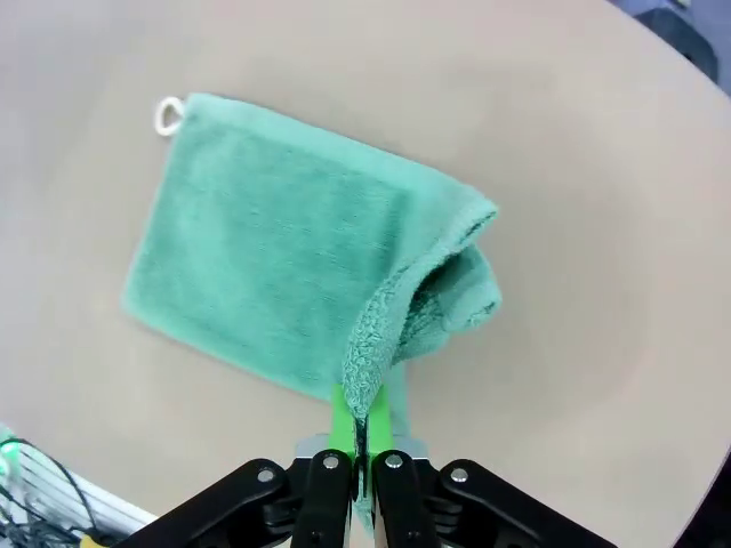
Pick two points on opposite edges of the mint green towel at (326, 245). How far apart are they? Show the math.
Real size ≈ 17.9 cm
Endpoints: (277, 382), (363, 145)
Size in pixels = √((363 - 277)² + (382 - 145)²) = 252 px
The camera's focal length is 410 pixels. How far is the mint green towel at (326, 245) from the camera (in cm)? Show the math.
Distance = focal length · real size / size in pixels = 410 · 17.9 / 252 = 29.1 cm
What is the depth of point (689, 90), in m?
0.274
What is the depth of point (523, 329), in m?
0.294
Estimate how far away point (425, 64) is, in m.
0.267
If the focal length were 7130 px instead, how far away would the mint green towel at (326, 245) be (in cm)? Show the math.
Distance = focal length · real size / size in pixels = 7130 · 17.9 / 252 = 506.5 cm
